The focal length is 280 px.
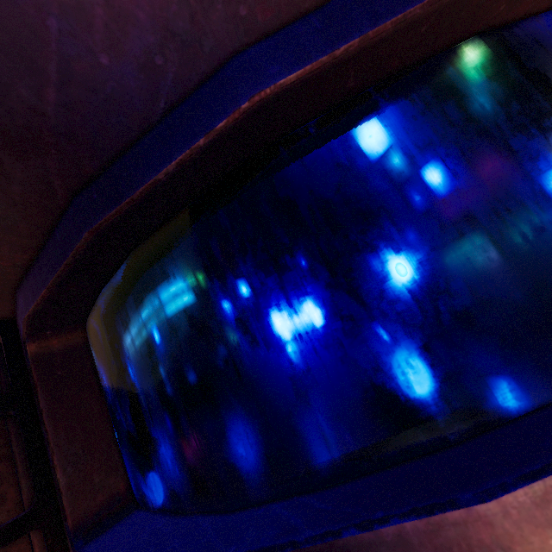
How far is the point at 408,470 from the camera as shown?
26.9 inches

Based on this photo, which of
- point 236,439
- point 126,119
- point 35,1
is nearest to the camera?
point 35,1

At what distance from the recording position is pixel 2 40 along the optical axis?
0.62 metres

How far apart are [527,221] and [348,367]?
64 cm

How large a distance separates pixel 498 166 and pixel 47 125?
1.29 metres

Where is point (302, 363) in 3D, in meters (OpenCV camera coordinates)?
(0.08, 0.27, 0.84)

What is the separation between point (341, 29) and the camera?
740mm

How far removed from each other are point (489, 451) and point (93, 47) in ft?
4.34

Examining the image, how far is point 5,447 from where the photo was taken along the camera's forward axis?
174cm

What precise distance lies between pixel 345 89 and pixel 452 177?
422 mm

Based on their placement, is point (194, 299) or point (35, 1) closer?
point (35, 1)

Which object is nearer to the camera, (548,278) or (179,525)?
(548,278)

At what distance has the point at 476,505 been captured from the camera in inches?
20.2

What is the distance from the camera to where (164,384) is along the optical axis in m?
1.08

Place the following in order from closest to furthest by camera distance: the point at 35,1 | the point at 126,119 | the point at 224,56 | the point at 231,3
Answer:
the point at 35,1, the point at 231,3, the point at 224,56, the point at 126,119

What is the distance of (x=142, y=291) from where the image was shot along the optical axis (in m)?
1.13

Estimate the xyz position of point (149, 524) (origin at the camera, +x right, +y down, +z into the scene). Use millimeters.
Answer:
(-512, 1009, 1119)

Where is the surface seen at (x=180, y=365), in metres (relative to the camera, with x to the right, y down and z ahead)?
(-0.35, 0.33, 1.02)

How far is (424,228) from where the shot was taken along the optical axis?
2.62ft

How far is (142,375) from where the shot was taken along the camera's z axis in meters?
1.17

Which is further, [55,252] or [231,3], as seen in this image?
[55,252]

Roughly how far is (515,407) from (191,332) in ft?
3.16

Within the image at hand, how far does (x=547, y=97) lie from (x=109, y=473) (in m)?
2.36
